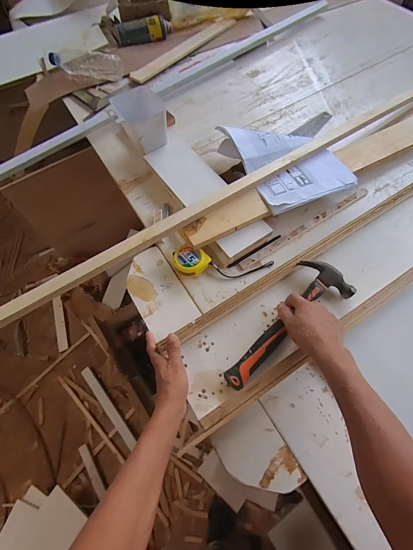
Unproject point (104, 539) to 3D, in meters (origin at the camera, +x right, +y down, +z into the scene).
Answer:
(-0.106, 0.277, 0.284)

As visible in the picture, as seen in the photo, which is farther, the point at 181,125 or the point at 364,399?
the point at 181,125

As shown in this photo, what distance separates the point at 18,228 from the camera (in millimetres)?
1670

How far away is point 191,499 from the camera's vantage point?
1024mm

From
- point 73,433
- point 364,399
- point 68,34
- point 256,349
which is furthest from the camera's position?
point 68,34

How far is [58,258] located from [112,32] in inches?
44.02

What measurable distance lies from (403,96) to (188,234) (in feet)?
2.377

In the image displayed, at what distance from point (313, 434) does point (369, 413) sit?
16.5 cm

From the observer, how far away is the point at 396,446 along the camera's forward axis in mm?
276

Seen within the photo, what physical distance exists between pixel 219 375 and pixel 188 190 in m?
0.393

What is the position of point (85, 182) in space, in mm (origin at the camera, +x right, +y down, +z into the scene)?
(-617, -471, 1387)

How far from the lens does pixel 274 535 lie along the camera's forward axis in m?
0.896

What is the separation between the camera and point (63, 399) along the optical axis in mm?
1220

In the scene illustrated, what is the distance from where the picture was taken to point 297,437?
1.431ft

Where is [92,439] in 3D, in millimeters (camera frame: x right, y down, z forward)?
(-478, 686, 1134)

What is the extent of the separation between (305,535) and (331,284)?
89.1cm

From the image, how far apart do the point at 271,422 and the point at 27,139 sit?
4.395ft

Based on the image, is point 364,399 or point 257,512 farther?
point 257,512

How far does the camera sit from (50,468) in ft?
3.628

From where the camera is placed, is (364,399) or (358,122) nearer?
(364,399)

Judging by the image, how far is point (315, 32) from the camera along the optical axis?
2.981 ft

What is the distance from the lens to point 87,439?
113.4 cm

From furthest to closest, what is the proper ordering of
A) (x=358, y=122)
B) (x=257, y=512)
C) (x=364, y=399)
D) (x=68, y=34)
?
1. (x=68, y=34)
2. (x=257, y=512)
3. (x=358, y=122)
4. (x=364, y=399)
